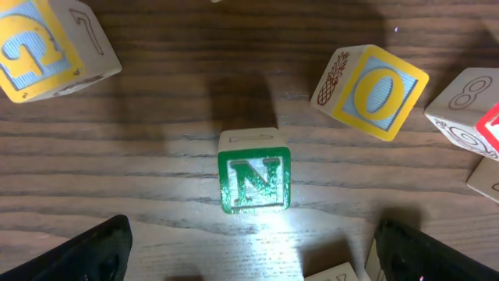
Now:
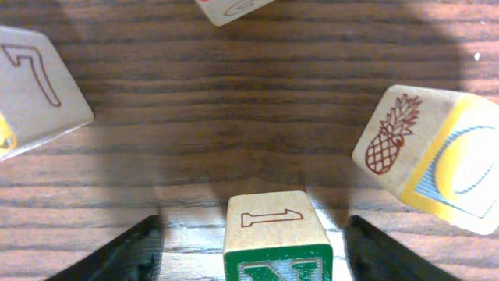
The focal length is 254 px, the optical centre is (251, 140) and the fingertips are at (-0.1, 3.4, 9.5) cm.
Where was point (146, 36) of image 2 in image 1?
[162, 8]
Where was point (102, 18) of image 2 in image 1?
out of view
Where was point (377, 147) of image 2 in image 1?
[324, 90]
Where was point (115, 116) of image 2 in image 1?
[136, 68]
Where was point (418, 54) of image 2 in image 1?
[355, 27]
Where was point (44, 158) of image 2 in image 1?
[83, 100]
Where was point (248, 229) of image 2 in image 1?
[234, 143]
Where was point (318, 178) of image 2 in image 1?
[286, 118]
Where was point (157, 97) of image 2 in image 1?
[168, 54]
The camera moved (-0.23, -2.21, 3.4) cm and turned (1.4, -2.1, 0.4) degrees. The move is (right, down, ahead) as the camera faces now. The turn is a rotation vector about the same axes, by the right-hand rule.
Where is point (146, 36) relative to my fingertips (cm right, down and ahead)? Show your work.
Same point in image 1: (162, 8)
Lens distortion: small
With the camera's turn undone = (162, 8) rotated by (-1.4, 2.1, -0.4) degrees = (172, 18)
Shift in x = 172 − 146 = 26 px
Pixels from centre = 172 − 251 = -79 px
Depth = (focal length × move right − pixels from centre × move ahead) ÷ shift = (254 × (-0.23) − (-79) × 3.4) ÷ 26 = (-58.42 − (-268.6)) ÷ 26 = 210.18 ÷ 26 = 8.1 cm
Right of the camera = (x − centre x) × depth ÷ focal length = (146 − 251) × 8.1 ÷ 254 = -3.3 cm
Down from the camera = (y − centre y) × depth ÷ focal length = (36 − 140) × 8.1 ÷ 254 = -3.3 cm
Offset = (right, down, depth) − fingertips = (-3.3, -3.3, 8.1) − (-0.1, 3.4, 9.5) = (-3.2, -6.7, -1.4) cm
Between the fingers? no
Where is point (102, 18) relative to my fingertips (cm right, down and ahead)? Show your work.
Same point in image 1: out of view, so can't triangulate
Depth ≈ 7.7 cm
Right of the camera = (x − centre x) × depth ÷ focal length = (102 − 251) × 7.7 ÷ 254 = -4.5 cm
Down from the camera = (y − centre y) × depth ÷ focal length = (18 − 140) × 7.7 ÷ 254 = -3.7 cm
Offset = (right, down, depth) − fingertips = (-4.5, -3.7, 7.7) − (-0.1, 3.4, 9.5) = (-4.4, -7.1, -1.8) cm
Between the fingers? no
